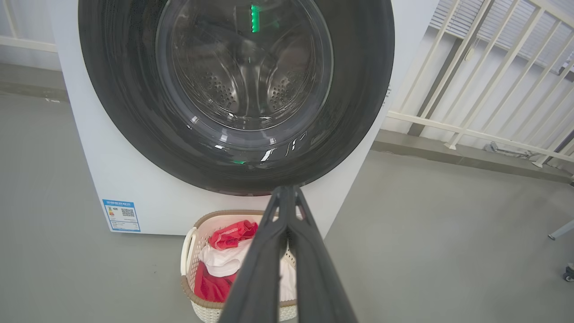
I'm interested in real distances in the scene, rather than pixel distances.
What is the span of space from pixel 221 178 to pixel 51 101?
1047 millimetres

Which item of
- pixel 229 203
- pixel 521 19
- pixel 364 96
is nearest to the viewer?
pixel 364 96

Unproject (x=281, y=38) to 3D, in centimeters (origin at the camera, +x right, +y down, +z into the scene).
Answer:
(-1.1, -24.0, 38.8)

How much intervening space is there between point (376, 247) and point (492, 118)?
1423 mm

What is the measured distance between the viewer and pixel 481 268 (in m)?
0.836

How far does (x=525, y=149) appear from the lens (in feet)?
5.159

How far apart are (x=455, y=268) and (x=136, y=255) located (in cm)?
106.1

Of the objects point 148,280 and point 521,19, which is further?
point 521,19

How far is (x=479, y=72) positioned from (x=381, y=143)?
2.409ft

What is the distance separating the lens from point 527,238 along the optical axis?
1.092 m

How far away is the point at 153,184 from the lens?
1.589 ft

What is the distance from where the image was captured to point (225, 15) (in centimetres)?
35.3

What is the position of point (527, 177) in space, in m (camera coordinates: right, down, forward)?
(1.918, 0.054, 1.638)

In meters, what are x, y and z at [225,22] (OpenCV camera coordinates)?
(-0.106, -0.253, 0.362)

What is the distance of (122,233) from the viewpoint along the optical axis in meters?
0.542

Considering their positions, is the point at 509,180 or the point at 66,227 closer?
the point at 66,227

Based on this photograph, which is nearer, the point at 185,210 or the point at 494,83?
the point at 185,210

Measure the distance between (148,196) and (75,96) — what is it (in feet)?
0.794

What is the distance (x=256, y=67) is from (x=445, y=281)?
0.904m

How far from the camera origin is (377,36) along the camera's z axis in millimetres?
344

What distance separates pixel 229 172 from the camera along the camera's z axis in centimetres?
46.4

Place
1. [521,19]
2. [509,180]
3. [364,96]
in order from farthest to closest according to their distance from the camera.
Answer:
[509,180]
[521,19]
[364,96]

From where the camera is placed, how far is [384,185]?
114.5cm
